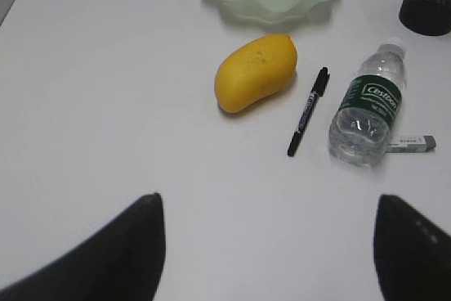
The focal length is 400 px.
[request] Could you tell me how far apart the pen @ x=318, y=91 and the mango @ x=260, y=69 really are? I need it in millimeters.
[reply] 82
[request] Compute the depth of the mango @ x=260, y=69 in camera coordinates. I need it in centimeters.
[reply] 44
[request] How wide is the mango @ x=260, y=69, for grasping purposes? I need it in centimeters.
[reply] 6
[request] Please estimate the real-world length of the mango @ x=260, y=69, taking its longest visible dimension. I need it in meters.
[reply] 0.11
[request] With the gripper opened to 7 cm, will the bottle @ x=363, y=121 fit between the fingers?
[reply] yes
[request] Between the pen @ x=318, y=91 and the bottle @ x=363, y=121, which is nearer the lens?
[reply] bottle
